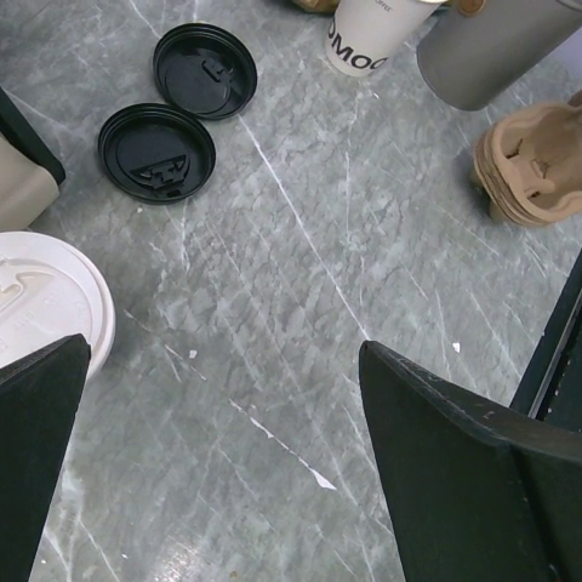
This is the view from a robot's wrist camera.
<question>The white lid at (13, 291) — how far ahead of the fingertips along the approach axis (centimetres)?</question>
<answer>Around 6.1 centimetres.</answer>
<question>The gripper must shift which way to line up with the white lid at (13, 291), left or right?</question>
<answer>Left.</answer>
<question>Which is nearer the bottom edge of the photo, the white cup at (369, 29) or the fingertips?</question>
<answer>The fingertips.</answer>
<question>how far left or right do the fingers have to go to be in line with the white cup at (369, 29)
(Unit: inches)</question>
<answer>Right by 4.6 inches.</answer>
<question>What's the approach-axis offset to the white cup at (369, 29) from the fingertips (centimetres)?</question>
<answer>Around 37.3 centimetres.</answer>
